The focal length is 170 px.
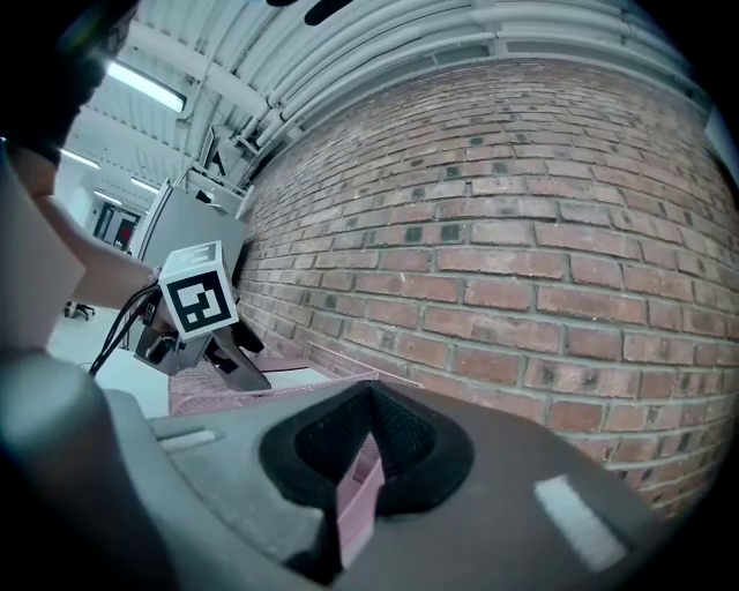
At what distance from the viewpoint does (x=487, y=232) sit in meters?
0.283

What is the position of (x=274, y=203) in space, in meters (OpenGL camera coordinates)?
(-0.593, 0.574, -0.942)

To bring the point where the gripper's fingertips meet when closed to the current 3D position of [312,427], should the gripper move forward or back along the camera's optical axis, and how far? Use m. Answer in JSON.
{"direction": "back", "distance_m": 0.051}

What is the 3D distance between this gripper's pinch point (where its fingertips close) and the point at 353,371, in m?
0.284

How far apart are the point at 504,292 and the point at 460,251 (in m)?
0.110

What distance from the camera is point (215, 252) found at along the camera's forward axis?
144mm

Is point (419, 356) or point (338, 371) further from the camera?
point (338, 371)

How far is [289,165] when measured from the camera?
1.038 m

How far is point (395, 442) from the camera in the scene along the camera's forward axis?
0.073 m

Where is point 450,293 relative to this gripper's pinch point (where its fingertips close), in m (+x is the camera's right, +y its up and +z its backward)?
(0.154, 0.056, -0.192)

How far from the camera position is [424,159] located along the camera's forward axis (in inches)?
15.76

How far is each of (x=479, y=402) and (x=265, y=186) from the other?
188.9 centimetres

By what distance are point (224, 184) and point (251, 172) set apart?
837 millimetres

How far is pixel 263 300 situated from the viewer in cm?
67.9

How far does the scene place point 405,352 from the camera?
0.317m

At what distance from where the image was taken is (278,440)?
0.139 ft

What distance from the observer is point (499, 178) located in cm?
28.4

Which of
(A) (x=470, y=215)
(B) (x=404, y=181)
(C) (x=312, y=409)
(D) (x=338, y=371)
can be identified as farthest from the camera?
(B) (x=404, y=181)

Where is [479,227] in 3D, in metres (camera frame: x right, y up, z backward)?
(0.213, 0.130, -0.292)

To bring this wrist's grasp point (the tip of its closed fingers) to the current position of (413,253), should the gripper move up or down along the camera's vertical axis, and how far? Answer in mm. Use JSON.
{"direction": "up", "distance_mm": 142}

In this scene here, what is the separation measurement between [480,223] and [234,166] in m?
2.647

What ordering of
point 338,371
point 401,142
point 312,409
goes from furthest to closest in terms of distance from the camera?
1. point 401,142
2. point 338,371
3. point 312,409

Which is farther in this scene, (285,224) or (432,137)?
(285,224)

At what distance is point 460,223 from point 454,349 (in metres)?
0.245

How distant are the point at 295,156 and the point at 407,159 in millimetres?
1111

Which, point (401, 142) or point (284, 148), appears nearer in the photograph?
point (401, 142)

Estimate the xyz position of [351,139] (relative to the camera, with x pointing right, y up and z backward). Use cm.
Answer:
(-8.2, 72.9, -65.2)
